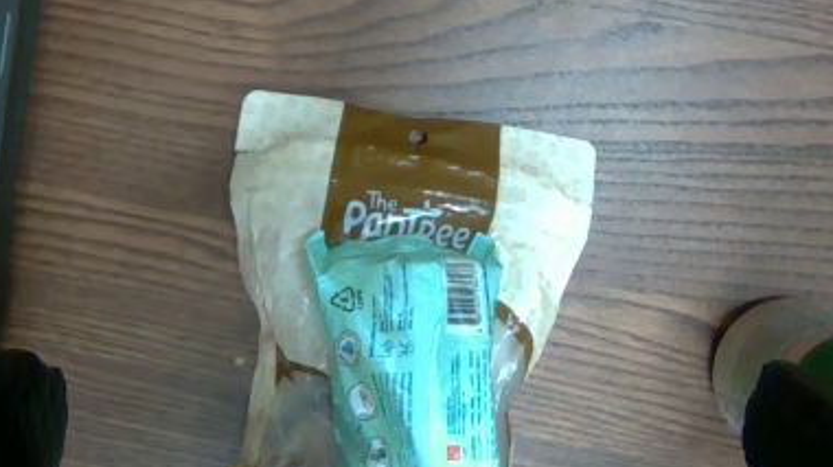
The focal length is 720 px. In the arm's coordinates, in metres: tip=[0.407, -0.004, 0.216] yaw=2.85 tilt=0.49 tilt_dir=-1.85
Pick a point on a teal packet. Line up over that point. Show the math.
Teal packet: at (406, 292)
Where the gripper would land: (396, 246)
Gap right in the image ≈ 0.004 m
Gap up in the image ≈ -0.017 m
Image right, in the arm's axes = (cos(yaw), sin(yaw)) = (cos(2.85), sin(2.85)) = (-0.958, 0.287)
Image up, in the arm's axes = (-sin(yaw), cos(yaw)) = (-0.287, -0.958)
Move = gap right * image right + gap up * image up = 0.004 * (-0.958, 0.287) + (-0.017) * (-0.287, -0.958) = (0.001, 0.017) m
New position = tip + move = (0.407, -0.004) + (0.001, 0.017) = (0.408, 0.013) m
Length of the move = sqrt(0.001^2 + 0.017^2) = 0.017 m
Already lined up (within 0.02 m)? 0.017 < 0.02, so yes
